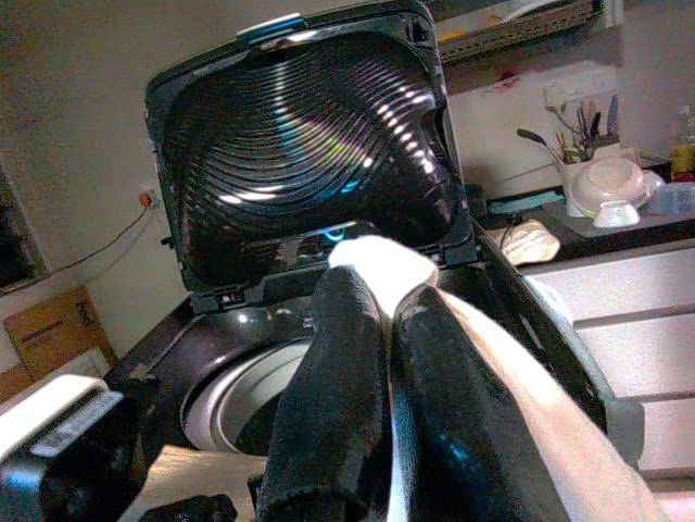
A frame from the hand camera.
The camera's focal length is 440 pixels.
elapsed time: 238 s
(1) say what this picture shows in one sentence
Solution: a black gripper holds some white fabric at an open top-loading washing machine, with a kitchen-like counter in the background.
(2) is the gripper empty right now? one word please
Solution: no
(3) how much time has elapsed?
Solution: 238 seconds have elapsed.
(4) between pixel (173, 402) and pixel (194, 224) which is further from camera
Solution: pixel (194, 224)
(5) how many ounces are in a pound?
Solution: 16 ounces
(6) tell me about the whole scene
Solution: a black gripper is holding a piece of white cloth in front of a top-loading washing machine with its dark lid standing open. on the right there's a dark counter with bowls and a holder full of utensils above white drawers. a cardboard box sits off to the left near a pale wall.
(7) i need the depth for pixel (315, 225)
Solution: 75.3 cm
(8) If I'm looking through this camera, how far away is the washer lid located at (304, 152)?
Solution: 72.2 cm
